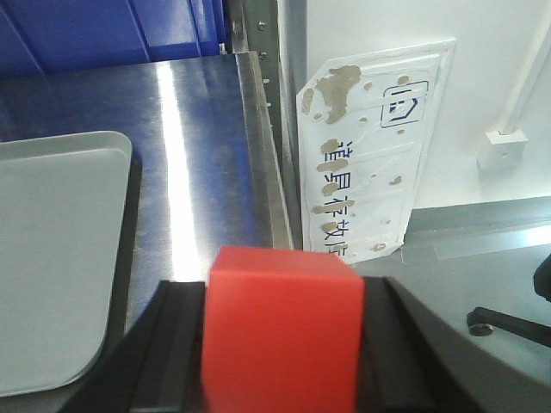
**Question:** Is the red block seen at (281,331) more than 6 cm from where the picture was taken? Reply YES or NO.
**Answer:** YES

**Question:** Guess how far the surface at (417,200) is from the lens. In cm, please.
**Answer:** Close to 113.7 cm.

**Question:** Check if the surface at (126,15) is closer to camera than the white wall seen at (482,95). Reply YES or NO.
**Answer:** YES

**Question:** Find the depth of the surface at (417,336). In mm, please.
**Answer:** I'd say 88 mm.

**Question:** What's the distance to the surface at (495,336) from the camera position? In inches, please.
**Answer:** The surface at (495,336) sits about 41.4 in away.

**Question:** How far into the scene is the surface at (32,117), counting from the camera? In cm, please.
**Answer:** That's 46.7 cm.

